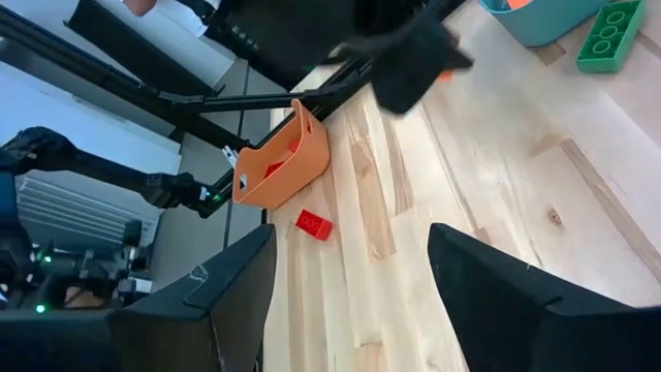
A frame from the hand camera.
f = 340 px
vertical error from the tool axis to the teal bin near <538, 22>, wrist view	up 0.091 m
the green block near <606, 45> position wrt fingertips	right 0.254 m, up 0.067 m, forward 0.247 m
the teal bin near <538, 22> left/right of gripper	right
